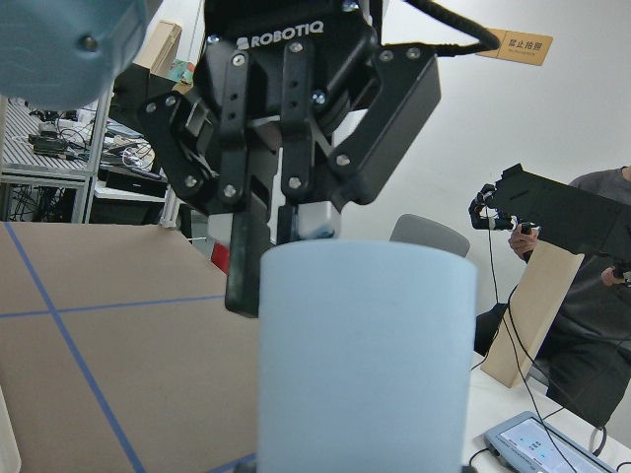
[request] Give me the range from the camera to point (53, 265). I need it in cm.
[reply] 89.9cm.
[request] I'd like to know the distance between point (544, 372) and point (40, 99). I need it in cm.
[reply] 156.1cm.
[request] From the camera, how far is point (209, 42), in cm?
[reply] 21.1cm.
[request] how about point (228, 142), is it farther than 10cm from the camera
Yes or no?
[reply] Yes.
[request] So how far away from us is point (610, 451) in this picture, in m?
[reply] 1.049m.
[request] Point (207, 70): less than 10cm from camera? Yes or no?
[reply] No.
